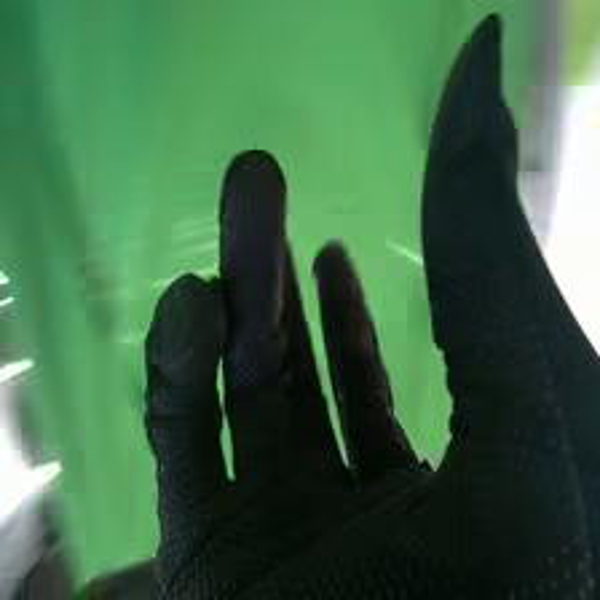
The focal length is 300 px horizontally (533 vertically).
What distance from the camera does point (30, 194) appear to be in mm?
967

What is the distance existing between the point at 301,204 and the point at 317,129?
0.153 meters

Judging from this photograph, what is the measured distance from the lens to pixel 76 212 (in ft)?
3.317

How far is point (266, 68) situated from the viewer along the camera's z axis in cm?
98.9

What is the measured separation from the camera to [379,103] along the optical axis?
105.8cm

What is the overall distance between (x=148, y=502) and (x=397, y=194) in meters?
1.227

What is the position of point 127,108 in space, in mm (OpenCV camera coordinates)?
(-578, -351, 989)

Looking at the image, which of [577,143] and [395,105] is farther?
[577,143]

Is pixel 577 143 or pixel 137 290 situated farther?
pixel 577 143

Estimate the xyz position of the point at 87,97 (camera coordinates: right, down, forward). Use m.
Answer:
(-0.692, -0.361, 0.961)

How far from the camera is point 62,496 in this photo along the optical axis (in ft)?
3.764

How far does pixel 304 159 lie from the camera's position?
1.041 m

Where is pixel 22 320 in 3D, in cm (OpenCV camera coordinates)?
(-94.5, 4.2, 101.2)

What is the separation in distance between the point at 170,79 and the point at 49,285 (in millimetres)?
574

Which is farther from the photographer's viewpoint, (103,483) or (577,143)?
(577,143)

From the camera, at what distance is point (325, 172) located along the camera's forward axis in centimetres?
106.4

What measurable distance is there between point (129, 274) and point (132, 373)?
22.3 centimetres

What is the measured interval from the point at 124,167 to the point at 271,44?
1.803ft

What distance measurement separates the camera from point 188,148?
1.043 metres

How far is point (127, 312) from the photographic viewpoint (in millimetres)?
1109

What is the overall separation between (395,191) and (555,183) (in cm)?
151.2
